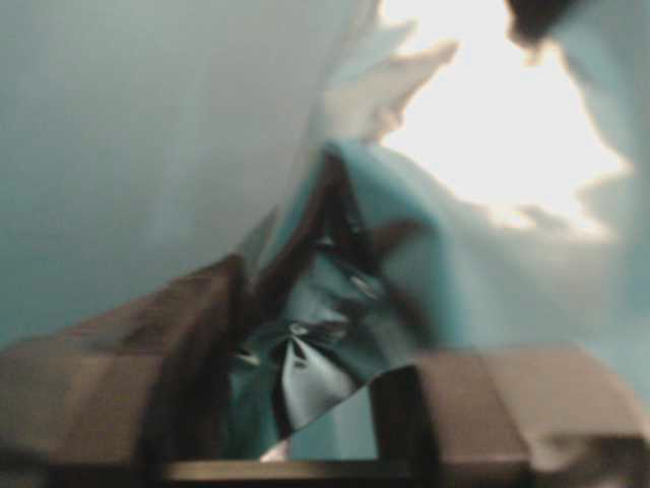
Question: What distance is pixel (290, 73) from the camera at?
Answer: 210 mm

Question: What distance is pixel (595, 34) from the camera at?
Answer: 236 mm

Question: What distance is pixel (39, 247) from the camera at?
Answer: 169 mm

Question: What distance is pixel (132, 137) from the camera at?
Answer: 189 mm

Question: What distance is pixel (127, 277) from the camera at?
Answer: 169 mm

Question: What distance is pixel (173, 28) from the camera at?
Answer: 211 mm

